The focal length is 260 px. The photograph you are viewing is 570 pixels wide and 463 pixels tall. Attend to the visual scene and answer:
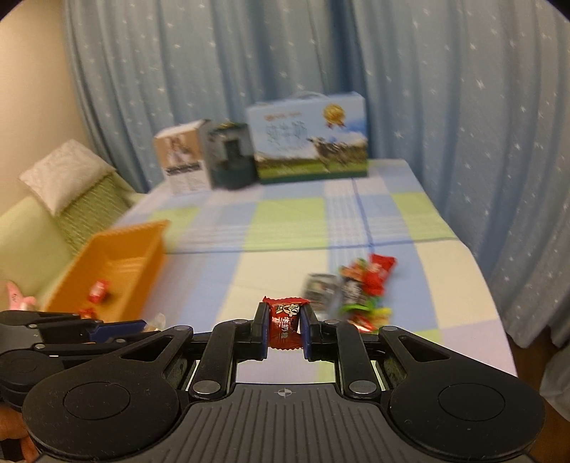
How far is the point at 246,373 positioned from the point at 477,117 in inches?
32.74

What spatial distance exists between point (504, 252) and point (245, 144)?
103.9 cm

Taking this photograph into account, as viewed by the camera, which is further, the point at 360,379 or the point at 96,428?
the point at 360,379

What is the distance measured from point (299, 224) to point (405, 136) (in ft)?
1.598

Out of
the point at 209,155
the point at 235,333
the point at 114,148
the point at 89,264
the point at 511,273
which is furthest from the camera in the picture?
the point at 114,148

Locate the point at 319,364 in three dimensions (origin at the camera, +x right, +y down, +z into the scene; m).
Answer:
(0.040, 0.134, 0.283)

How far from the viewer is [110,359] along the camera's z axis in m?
0.061

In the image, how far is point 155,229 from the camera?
47.6 centimetres

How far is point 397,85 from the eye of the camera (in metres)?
0.616

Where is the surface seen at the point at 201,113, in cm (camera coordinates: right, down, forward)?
(-33.4, -53.7, 95.0)

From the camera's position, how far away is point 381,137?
0.721 metres

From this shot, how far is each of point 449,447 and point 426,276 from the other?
367mm

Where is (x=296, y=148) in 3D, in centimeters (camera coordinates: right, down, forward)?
(3.1, -23.5, 61.1)

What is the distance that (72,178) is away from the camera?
98.2 centimetres

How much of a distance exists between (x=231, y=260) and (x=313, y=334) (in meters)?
0.373

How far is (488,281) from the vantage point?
0.918m

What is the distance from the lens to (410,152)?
71.9cm

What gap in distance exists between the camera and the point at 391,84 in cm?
61.9

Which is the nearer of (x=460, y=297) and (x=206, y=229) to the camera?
(x=460, y=297)

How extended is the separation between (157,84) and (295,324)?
1.213m

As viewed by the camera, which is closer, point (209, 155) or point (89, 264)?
point (89, 264)

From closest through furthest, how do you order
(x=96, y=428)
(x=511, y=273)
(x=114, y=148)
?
(x=96, y=428), (x=511, y=273), (x=114, y=148)

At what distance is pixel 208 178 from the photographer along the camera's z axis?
688mm
